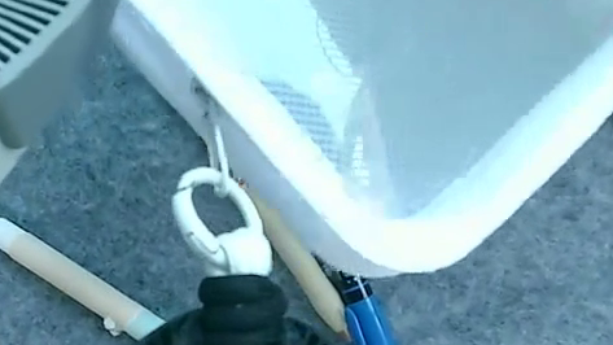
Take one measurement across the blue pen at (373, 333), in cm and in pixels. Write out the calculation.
True span ≈ 1.5 cm
Opposite edges: (353, 342), (391, 326)
Span in pixels = √((391 − 353)² + (342 − 326)²) = 41 px
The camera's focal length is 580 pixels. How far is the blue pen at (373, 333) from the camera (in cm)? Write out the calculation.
Depth = focal length × true span / span in pixels = 580 × 1.5 / 41 = 21.2 cm
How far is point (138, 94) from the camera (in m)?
0.233
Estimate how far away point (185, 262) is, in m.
0.235
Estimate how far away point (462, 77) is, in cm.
21.2
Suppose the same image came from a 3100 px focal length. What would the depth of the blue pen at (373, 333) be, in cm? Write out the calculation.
Depth = focal length × true span / span in pixels = 3100 × 1.5 / 41 = 113.4 cm
